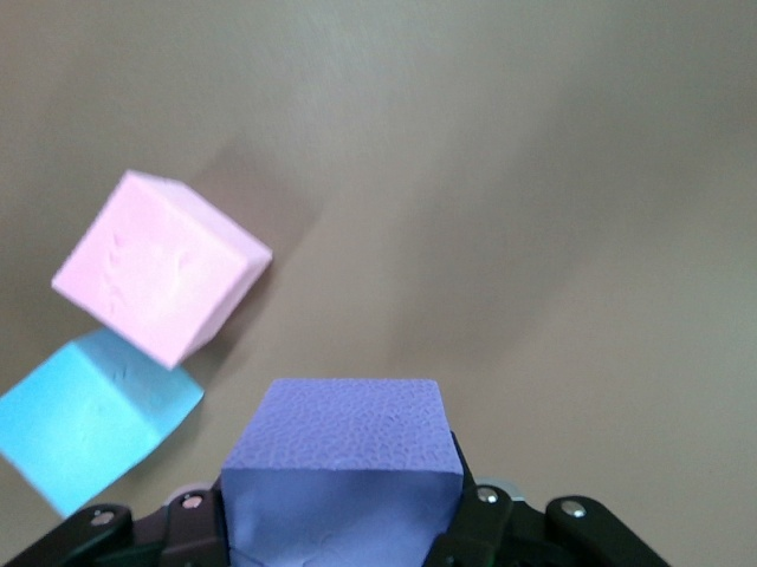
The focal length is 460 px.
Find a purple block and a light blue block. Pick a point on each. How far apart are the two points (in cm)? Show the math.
Purple block: pixel (343, 471), depth ≈ 11.2 cm
Light blue block: pixel (101, 404), depth ≈ 20.7 cm
Difference in the image plane ≈ 11.9 cm
Depth difference = 20.7 − 11.2 = 9.5 cm
Straight-line distance = √(difference in the image plane² + depth difference²) = √(11.9² + 9.5²) = 15.2 cm
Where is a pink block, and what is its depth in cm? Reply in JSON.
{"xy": [161, 266], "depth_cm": 19.9}
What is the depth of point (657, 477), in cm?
28.7
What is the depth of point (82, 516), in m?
0.103
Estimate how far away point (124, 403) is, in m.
0.210
